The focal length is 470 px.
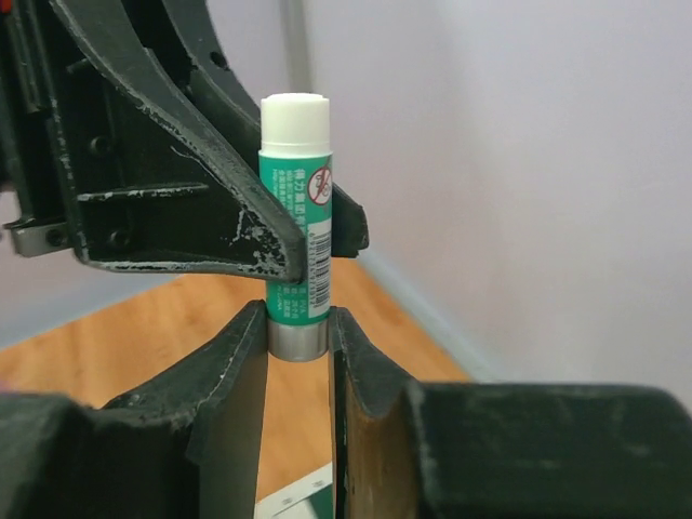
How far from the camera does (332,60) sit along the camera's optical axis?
677mm

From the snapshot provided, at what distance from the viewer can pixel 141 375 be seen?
24.81 inches

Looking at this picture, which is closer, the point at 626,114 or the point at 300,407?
the point at 626,114

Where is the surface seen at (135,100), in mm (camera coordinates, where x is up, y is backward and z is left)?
(43, -122, 57)

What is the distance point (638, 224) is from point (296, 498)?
42.1 cm

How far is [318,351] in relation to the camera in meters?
0.134

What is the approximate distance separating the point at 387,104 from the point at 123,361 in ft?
1.680

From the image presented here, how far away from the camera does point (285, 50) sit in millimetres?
723

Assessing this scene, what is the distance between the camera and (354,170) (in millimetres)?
751

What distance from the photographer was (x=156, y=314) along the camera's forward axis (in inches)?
28.25

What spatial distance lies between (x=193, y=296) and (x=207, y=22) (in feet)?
2.092

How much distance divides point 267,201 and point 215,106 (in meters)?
0.048

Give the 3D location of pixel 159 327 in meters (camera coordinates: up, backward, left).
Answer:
(-0.104, -0.696, 0.287)

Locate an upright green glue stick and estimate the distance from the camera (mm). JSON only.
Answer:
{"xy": [298, 217], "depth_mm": 119}

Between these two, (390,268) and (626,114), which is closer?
(626,114)

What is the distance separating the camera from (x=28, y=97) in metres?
0.139

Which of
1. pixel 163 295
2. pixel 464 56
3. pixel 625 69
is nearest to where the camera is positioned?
pixel 625 69

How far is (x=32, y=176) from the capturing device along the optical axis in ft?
0.468
